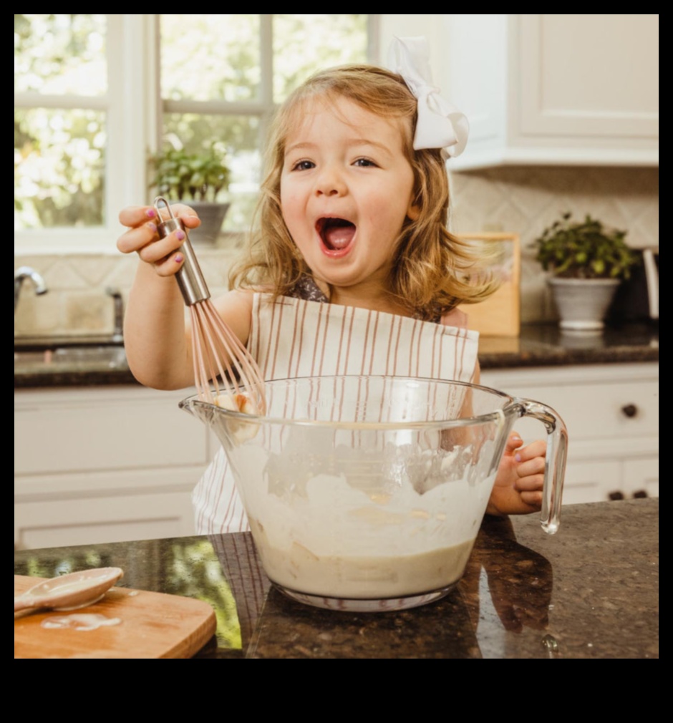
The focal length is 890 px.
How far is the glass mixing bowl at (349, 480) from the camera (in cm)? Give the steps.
Opposite edges: (184, 410), (556, 412)
Real size across the line of sight ≈ 24.4 cm
Size in pixels = sqrt((556 - 184)^2 + (412 - 410)^2) = 372 px
Distance = focal length * real size / size in pixels = 890 * 24.4 / 372 = 58.4 cm
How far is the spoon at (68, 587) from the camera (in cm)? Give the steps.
Opposite edges: (14, 598), (121, 577)
Real size across the line of sight ≈ 7.0 cm
Size in pixels = sqrt((121 - 14)^2 + (598 - 577)^2) = 109 px
Distance = focal length * real size / size in pixels = 890 * 7.0 / 109 = 57.2 cm
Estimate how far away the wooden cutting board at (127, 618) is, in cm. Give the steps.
Opposite edges: (13, 622), (216, 622)
Real size across the line of sight ≈ 12.3 cm
Size in pixels = 216 - 13 = 203 px
Distance = focal length * real size / size in pixels = 890 * 12.3 / 203 = 53.9 cm
